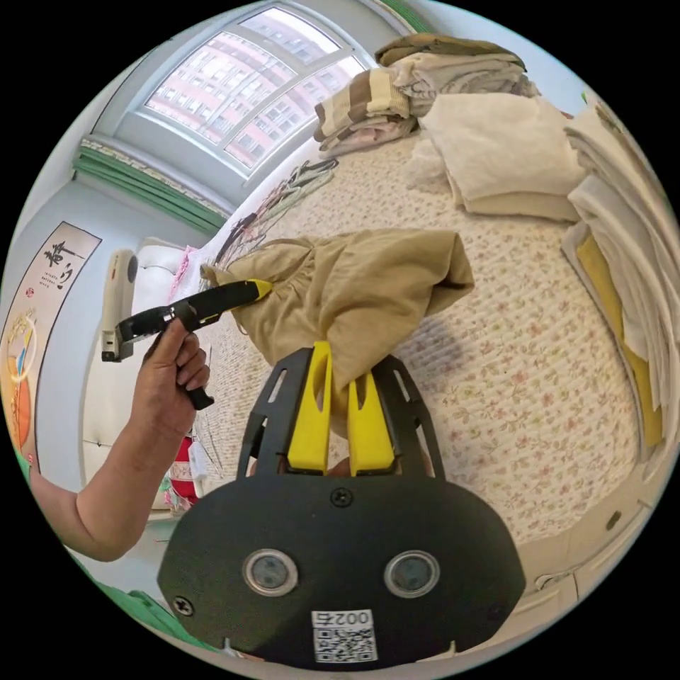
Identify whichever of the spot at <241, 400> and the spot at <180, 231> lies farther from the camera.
The spot at <180, 231>.
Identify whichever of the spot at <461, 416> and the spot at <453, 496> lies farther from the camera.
The spot at <461, 416>.
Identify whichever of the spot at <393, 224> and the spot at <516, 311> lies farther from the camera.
The spot at <393, 224>.
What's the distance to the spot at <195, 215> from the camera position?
About 59.6 inches.
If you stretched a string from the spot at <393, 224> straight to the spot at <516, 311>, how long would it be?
About 10.4 inches.
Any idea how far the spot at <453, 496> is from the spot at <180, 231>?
About 104.4 inches.
